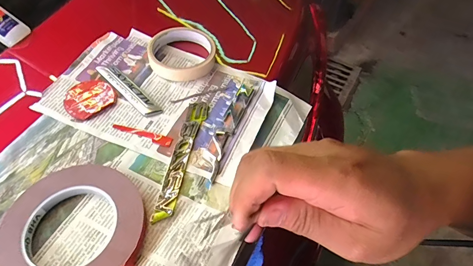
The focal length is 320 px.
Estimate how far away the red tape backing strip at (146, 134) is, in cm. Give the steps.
Endpoints: (112, 127), (171, 143)
Real size ≈ 6.9 cm
Apparent size = sqrt((171 - 112)^2 + (143 - 127)^2) = 61 px
Depth = focal length * real size / apparent size = 320 * 6.9 / 61 = 36.2 cm
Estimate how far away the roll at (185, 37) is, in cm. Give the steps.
Endpoints: (147, 54), (215, 54)
Real size ≈ 9.1 cm
Apparent size = 215 - 147 = 68 px
Depth = focal length * real size / apparent size = 320 * 9.1 / 68 = 42.8 cm
